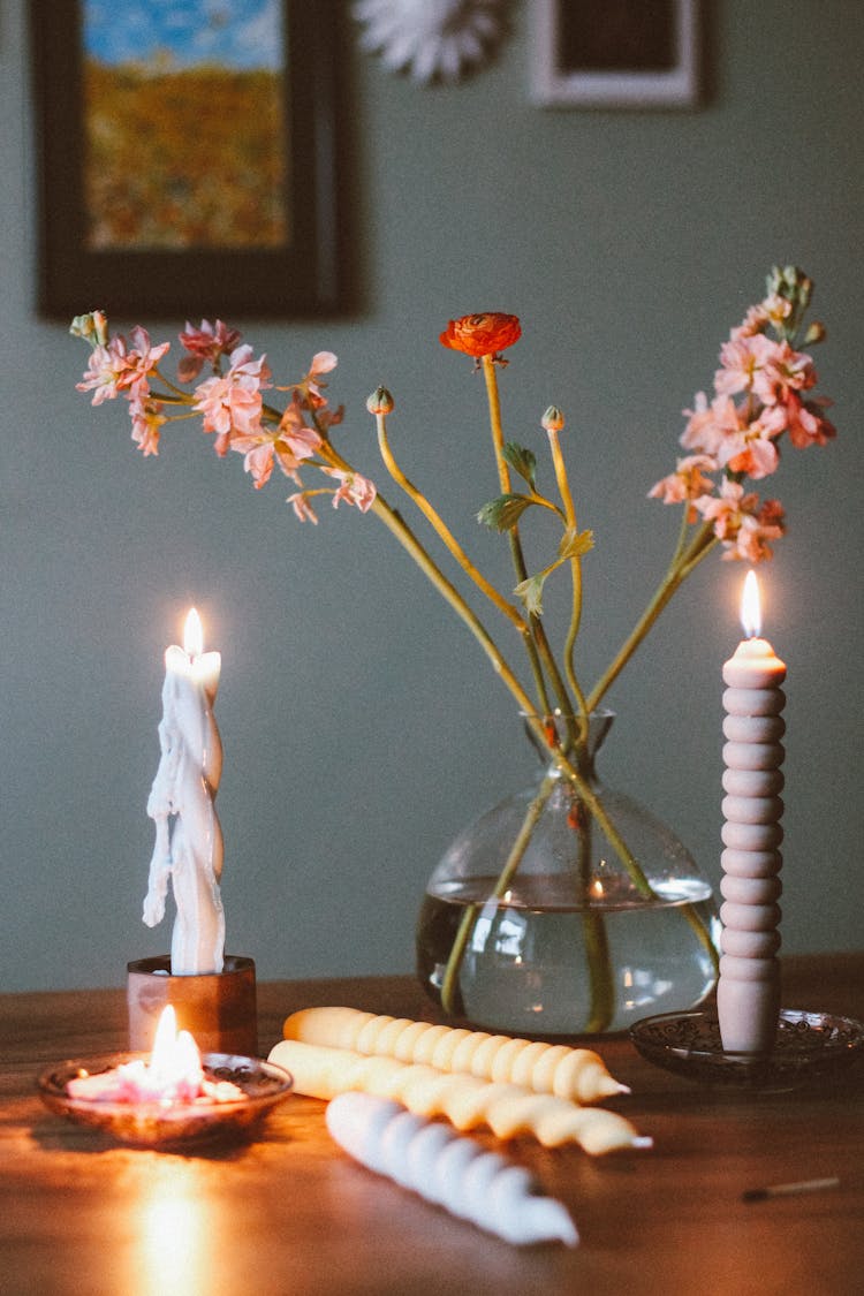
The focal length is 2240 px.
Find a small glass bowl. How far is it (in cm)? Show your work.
Position in the image: (171, 1115)
Opposite edges: (47, 1105), (285, 1094)
Apparent size = sqrt((285 - 47)^2 + (1105 - 1094)^2) = 238 px
True size ≈ 9.3 cm
Depth = focal length * true size / apparent size = 2240 * 9.3 / 238 = 87.5 cm
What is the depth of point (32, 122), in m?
1.36
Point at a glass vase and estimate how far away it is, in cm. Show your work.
Position in the image: (568, 906)
Opposite edges: (461, 1017), (653, 816)
Apparent size = sqrt((653 - 461)^2 + (1017 - 816)^2) = 278 px
True size ≈ 12.6 cm
Depth = focal length * true size / apparent size = 2240 * 12.6 / 278 = 101.5 cm
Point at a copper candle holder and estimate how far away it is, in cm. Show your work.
Position in the image: (196, 1005)
Opposite edges: (126, 994), (257, 1014)
Apparent size = sqrt((257 - 126)^2 + (1014 - 994)^2) = 133 px
True size ≈ 5.6 cm
Depth = focal length * true size / apparent size = 2240 * 5.6 / 133 = 94.3 cm
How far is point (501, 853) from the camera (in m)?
1.02
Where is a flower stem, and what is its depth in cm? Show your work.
Position in the image: (518, 558)
Opposite edges: (485, 355), (568, 715)
Apparent size = sqrt((568 - 485)^2 + (715 - 355)^2) = 369 px
True size ≈ 17.0 cm
Depth = focal length * true size / apparent size = 2240 * 17.0 / 369 = 103.2 cm
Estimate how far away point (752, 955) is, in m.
0.94
